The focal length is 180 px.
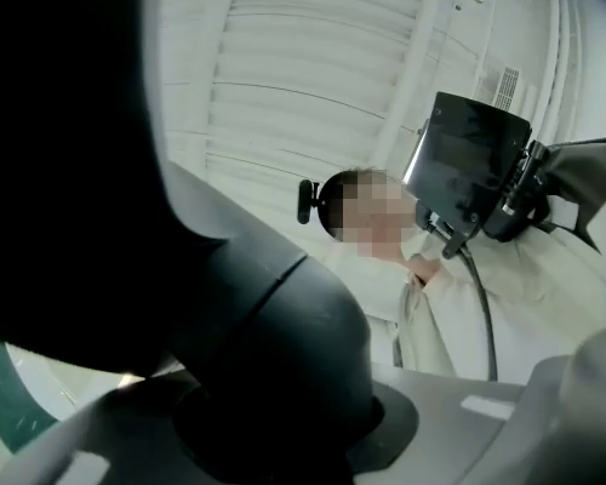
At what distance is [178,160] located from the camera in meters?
1.820

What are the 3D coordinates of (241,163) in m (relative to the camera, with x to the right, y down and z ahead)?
(-0.622, -0.839, 1.783)

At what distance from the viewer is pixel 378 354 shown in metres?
1.895

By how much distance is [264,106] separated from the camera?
1.475 meters

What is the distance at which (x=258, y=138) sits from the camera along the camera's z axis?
1.632 metres

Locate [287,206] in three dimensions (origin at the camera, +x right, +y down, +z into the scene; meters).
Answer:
(-0.160, -0.387, 1.955)

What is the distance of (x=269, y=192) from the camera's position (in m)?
1.904

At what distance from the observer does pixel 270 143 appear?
64.71 inches

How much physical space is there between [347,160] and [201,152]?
148.1 centimetres

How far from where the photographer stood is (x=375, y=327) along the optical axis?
7.471 feet

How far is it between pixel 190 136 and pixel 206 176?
0.511 metres

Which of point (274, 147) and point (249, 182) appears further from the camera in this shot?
point (249, 182)

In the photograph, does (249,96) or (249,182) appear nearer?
(249,96)

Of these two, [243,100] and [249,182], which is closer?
[243,100]

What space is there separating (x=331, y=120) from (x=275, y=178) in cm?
76.0

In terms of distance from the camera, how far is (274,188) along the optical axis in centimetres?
187.7

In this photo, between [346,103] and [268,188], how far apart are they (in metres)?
1.086

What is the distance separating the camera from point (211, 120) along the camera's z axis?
1.579m

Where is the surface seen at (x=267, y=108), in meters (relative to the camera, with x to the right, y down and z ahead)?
(-0.304, -1.242, 1.485)

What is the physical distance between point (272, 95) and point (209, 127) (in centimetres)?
73.1

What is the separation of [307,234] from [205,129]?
1580mm
